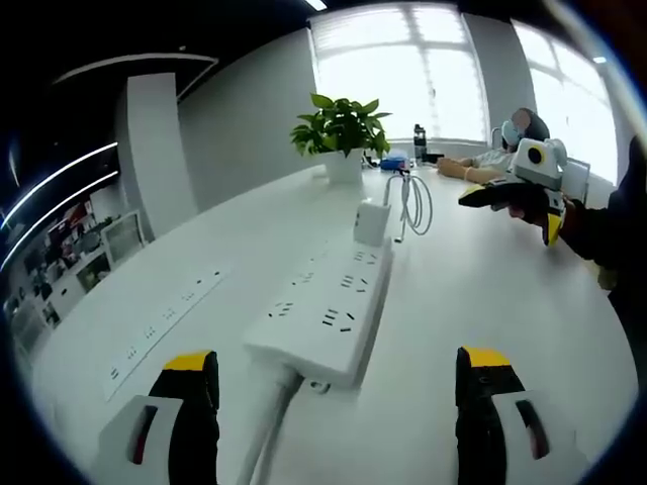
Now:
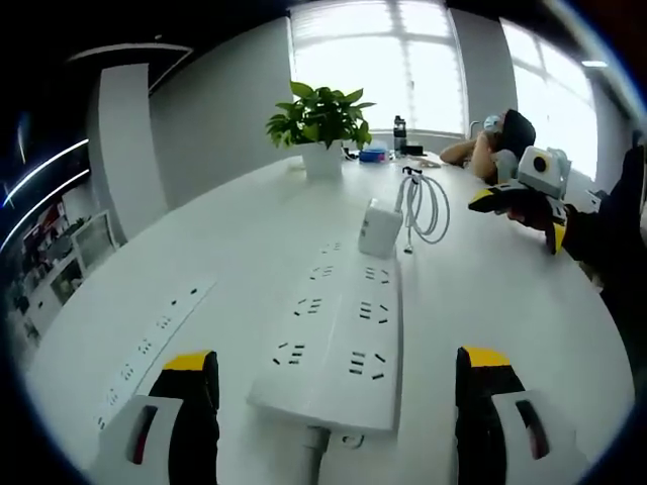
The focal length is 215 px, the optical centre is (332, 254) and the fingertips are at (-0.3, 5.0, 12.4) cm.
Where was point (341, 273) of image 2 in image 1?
[334, 255]
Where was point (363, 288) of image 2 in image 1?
[349, 266]
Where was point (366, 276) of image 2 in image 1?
[355, 258]
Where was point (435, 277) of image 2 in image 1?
[423, 265]
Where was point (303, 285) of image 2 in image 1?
[303, 265]
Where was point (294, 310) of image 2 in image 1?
[292, 281]
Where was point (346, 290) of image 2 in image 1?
[335, 267]
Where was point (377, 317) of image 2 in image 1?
[356, 287]
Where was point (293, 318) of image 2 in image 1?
[290, 287]
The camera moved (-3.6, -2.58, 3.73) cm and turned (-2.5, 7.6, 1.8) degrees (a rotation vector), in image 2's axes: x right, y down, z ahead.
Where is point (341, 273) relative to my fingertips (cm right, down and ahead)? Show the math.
Same point in image 1: (334, 255)
Lens distortion: small
Corrected for the turn = (334, 255) rotated by (2.5, -7.6, -1.8) degrees = (305, 246)
Disparity in x = 305 − 341 = -36 px
Pixels from centre = 305 − 332 = -27 px
Depth = (focal length × move right − pixels from centre × move ahead) / disparity = (215 × (-3.6) − (-27) × 3.73) / (-36) = (-774 − (-100.71)) / (-36) = -673.29 / (-36) = 18.7 cm
Right of the camera = (x − centre x) × depth / focal length = (341 − 332) × 18.7 / 215 = 0.8 cm
Down from the camera = (y − centre y) × depth / focal length = (273 − 254) × 18.7 / 215 = 1.7 cm
Offset = (right, down, depth) − fingertips = (0.8, 1.7, 18.7) − (-0.3, 5.0, 12.4) = (1.1, -3.3, 6.3) cm
Would closing now pinch that exact spot? no
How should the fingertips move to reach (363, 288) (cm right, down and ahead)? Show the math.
Same point in image 1: (349, 266)
Lens distortion: small
Corrected for the turn = (349, 266) rotated by (2.5, -7.6, -1.8) degrees = (321, 256)
Disparity in x = 321 − 363 = -42 px
Pixels from centre = 321 − 332 = -11 px
Depth = (focal length × move right − pixels from centre × move ahead) / disparity = (215 × (-3.6) − (-11) × 3.73) / (-42) = (-774 − (-41.03)) / (-42) = -732.97 / (-42) = 17.5 cm
Right of the camera = (x − centre x) × depth / focal length = (363 − 332) × 17.5 / 215 = 2.5 cm
Down from the camera = (y − centre y) × depth / focal length = (288 − 254) × 17.5 / 215 = 2.8 cm
Offset = (right, down, depth) − fingertips = (2.5, 2.8, 17.5) − (-0.3, 5.0, 12.4) = (2.8, -2.2, 5.1) cm
Would closing now pinch that exact spot? no
